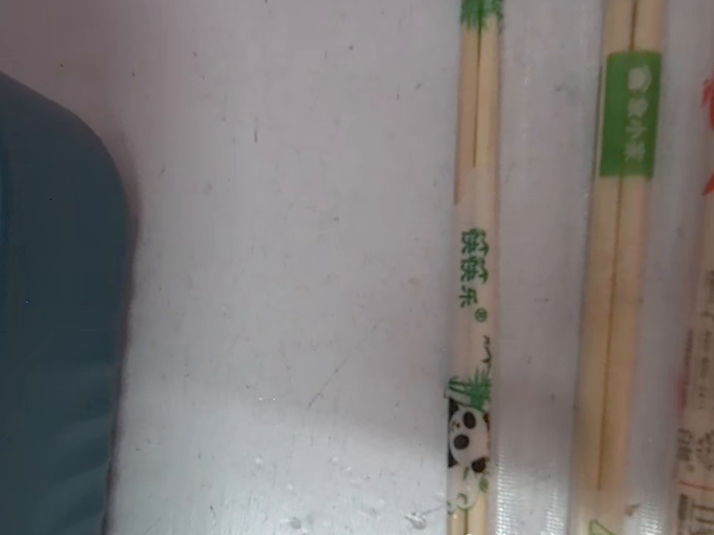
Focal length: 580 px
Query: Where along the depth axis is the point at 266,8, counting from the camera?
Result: 0.180 meters
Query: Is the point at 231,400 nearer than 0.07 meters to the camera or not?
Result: nope
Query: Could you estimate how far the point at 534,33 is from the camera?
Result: 0.158 meters
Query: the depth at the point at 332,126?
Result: 0.171 meters
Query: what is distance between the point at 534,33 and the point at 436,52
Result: 0.025 meters
